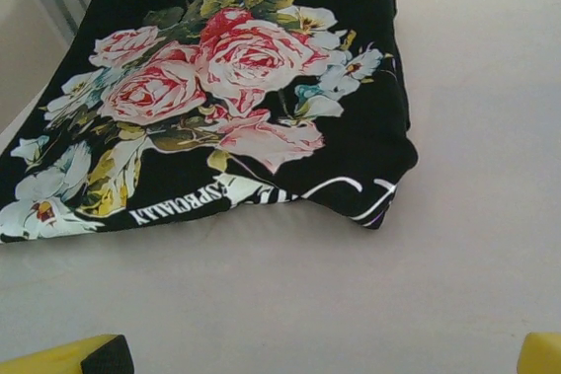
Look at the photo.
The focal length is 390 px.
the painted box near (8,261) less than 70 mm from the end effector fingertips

I don't see any painted box in this image.

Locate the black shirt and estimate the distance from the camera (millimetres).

(217,102), 203 mm

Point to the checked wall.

This image doesn't seem to have a checked wall in it.

